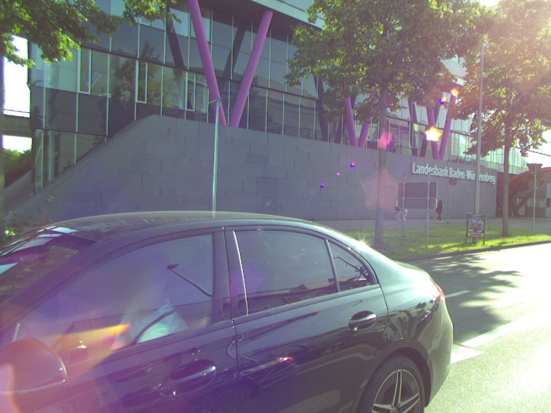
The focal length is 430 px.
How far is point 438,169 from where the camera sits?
3545 cm

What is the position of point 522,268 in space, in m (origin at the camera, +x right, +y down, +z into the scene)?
(6.02, 1.46, 10.23)

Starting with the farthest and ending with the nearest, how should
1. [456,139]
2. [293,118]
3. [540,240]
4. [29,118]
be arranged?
[456,139]
[293,118]
[29,118]
[540,240]

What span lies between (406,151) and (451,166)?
4887 millimetres

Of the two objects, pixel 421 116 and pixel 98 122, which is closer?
pixel 98 122

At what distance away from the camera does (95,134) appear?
821 inches

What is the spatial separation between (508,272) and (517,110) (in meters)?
11.4

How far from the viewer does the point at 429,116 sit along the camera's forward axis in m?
35.4

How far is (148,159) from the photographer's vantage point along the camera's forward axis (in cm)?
1986

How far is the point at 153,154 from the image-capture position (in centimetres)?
2007

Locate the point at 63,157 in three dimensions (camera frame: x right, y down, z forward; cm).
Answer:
(-1443, -321, 2937)

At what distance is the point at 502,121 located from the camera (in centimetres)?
2226

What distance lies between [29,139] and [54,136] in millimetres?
3450

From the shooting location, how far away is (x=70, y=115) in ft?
65.6

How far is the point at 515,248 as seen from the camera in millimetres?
15131

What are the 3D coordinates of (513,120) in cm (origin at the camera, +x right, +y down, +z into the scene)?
(1127, -394, 1989)

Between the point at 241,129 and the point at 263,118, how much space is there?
11.9 ft

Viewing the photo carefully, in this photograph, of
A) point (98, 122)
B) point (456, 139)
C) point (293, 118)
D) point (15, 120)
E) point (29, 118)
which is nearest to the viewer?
point (29, 118)

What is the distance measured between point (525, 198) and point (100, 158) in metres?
47.4

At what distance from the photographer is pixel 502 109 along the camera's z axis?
20.3m

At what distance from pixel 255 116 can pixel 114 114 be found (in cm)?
834

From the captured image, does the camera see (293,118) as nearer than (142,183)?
No

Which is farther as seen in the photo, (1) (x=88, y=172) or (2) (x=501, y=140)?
(2) (x=501, y=140)
